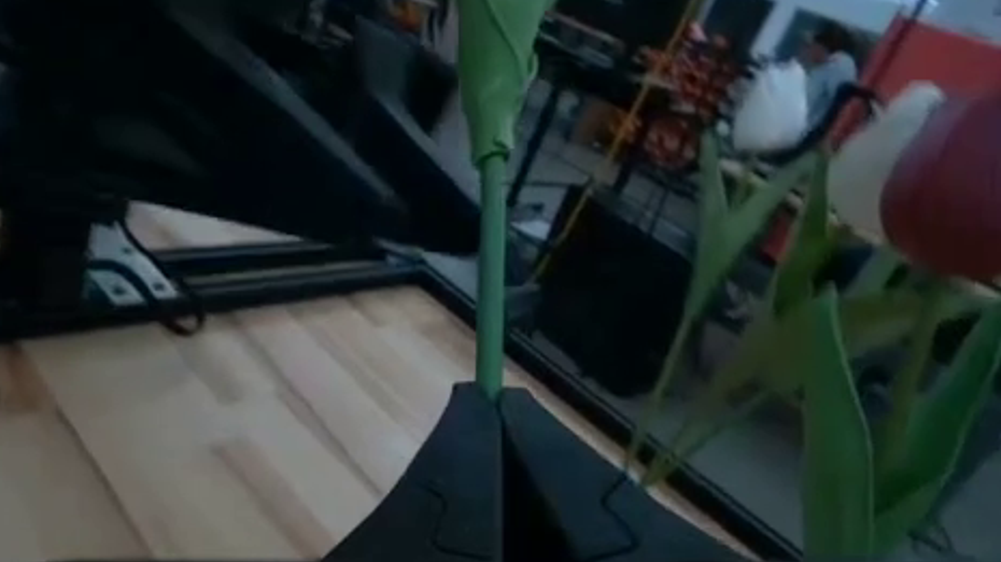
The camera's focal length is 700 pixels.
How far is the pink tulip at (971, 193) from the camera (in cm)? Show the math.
Real size: about 4.1 cm
Opposite edges: (967, 276), (976, 95)
Apparent size = sqrt((976 - 967)^2 + (276 - 95)^2) = 181 px
Distance from the camera = focal length * real size / apparent size = 700 * 4.1 / 181 = 15.9 cm
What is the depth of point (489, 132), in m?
0.126
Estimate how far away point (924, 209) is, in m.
0.164
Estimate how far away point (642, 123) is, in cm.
310.7
